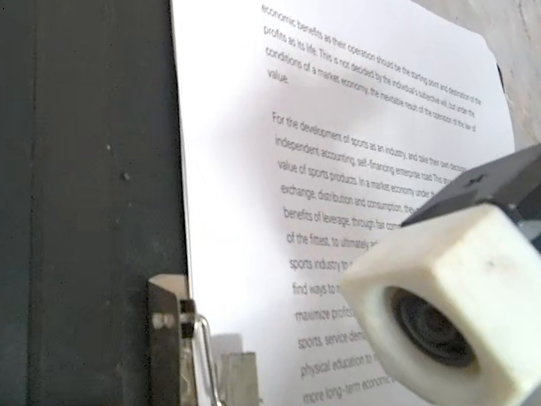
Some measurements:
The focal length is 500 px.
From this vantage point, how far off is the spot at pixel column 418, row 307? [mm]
108 millimetres
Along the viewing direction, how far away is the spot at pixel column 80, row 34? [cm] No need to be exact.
10 centimetres
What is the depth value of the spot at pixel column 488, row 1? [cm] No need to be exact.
35 centimetres
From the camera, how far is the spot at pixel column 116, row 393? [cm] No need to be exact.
10 centimetres
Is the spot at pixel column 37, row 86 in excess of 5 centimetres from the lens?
yes
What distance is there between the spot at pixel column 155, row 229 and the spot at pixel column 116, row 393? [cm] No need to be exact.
3 centimetres
